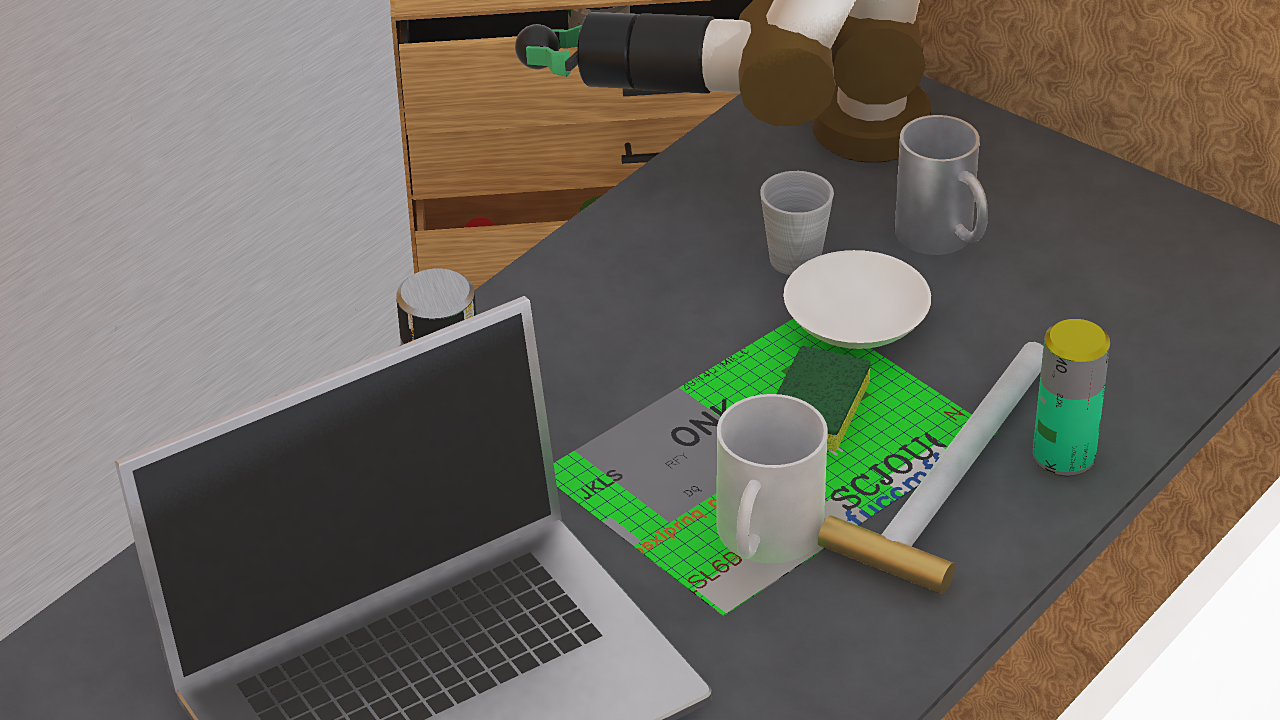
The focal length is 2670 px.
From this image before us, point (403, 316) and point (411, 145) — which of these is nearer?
point (403, 316)

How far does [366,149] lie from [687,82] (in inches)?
69.67

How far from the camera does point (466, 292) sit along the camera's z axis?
2247 mm

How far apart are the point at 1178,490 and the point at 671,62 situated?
2.395ft

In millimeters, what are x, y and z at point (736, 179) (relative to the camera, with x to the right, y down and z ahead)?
(93, -173, 2567)

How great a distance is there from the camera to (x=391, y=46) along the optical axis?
441.1 cm

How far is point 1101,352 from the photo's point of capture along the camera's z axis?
2.158 m

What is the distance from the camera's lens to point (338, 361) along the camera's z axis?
3799 mm

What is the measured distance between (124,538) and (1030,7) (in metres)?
1.545

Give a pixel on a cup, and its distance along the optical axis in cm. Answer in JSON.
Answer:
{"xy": [795, 217], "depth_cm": 239.7}

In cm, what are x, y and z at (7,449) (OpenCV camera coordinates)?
(-86.8, 12.3, 366.8)

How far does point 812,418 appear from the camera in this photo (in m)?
2.154

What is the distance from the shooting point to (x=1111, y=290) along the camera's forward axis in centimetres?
242.8

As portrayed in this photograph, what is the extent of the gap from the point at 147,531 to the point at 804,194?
75.4 centimetres

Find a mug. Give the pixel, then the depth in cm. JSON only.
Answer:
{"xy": [939, 186], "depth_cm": 242.1}

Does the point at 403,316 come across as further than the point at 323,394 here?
Yes

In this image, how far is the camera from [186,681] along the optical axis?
2058 mm

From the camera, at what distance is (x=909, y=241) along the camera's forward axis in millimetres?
2474
